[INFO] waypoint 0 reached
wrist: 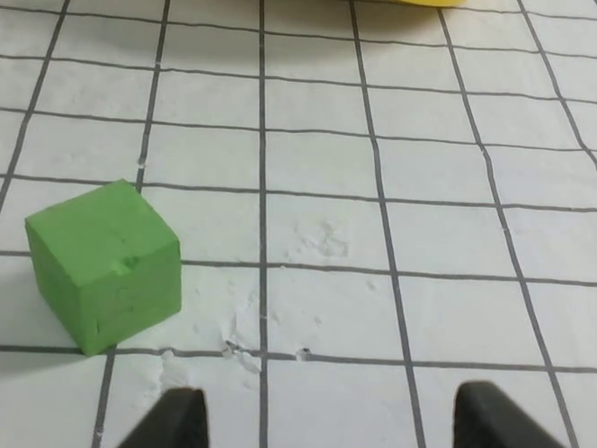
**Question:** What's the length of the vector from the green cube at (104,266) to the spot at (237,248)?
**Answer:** 0.067 meters or so.

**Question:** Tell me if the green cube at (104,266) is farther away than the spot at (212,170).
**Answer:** no

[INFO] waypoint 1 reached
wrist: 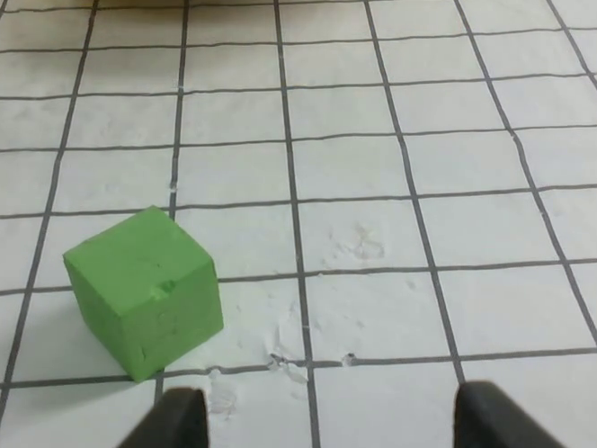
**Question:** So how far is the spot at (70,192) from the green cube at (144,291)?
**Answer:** About 0.102 meters apart.

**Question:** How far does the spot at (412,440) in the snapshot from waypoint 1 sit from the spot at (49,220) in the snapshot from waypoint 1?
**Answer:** My estimate is 0.161 meters.

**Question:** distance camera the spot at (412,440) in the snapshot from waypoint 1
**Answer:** Looks like 0.240 meters.

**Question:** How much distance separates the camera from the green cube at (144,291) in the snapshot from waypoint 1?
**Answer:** The camera is 0.237 meters from the green cube at (144,291) in the snapshot from waypoint 1.

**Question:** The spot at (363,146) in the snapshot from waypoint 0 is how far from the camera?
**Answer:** 0.341 meters or so.

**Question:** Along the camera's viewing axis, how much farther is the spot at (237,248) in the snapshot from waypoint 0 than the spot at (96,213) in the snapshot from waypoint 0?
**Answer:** Around 0.045 meters, I think.

